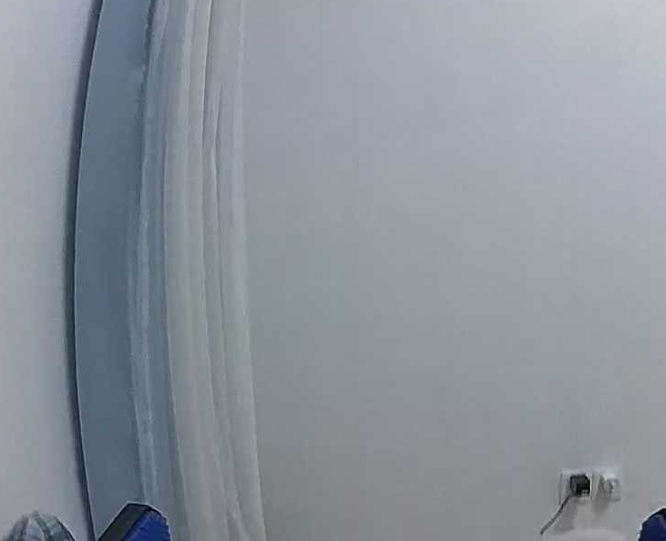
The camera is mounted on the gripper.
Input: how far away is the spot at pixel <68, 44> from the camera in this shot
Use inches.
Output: 35.3 inches
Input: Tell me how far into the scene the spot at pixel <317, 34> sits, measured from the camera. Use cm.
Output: 146.1 centimetres
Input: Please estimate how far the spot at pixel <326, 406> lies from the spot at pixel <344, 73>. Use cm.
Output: 88.0 centimetres
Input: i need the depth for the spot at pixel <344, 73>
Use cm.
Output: 144.0 centimetres
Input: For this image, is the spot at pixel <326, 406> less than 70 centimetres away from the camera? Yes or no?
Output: no
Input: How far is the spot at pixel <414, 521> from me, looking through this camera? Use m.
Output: 1.353 metres
